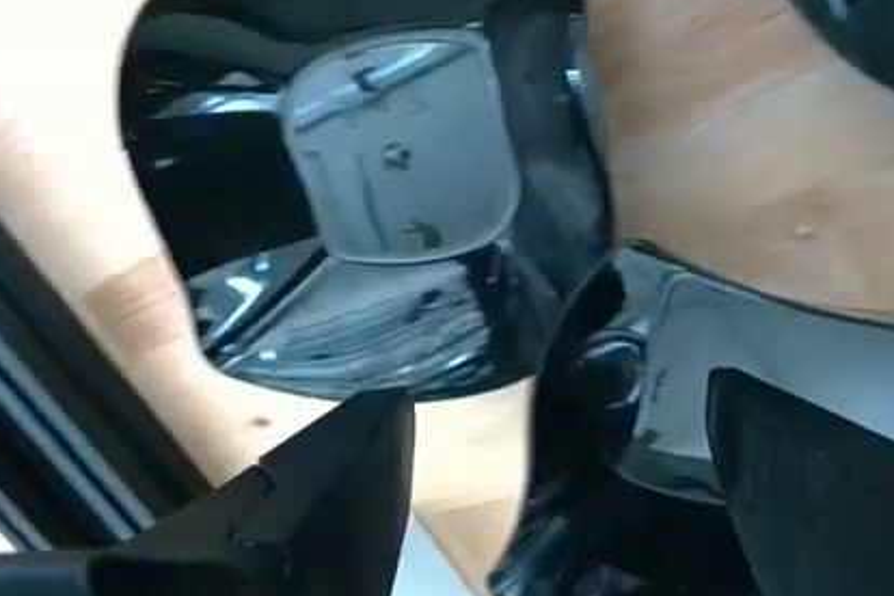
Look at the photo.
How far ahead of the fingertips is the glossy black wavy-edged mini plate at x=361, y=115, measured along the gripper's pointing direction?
Looks like 0.9 inches.
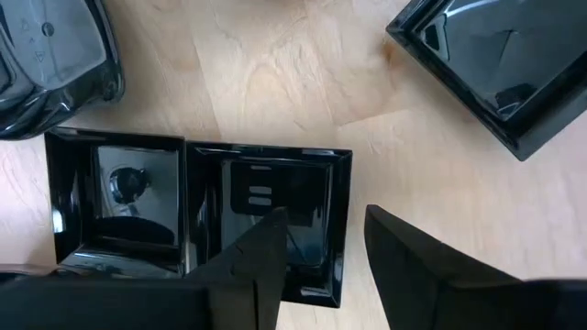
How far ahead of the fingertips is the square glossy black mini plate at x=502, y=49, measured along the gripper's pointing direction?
Looks like 0.5 inches.
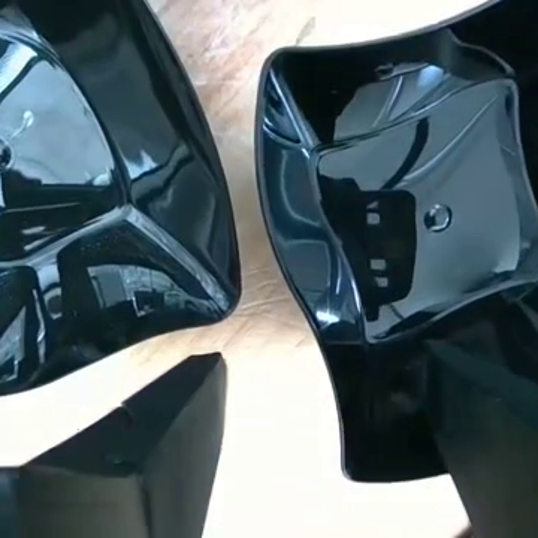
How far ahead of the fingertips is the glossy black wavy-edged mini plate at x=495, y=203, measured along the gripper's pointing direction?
Looks like 1.2 inches.
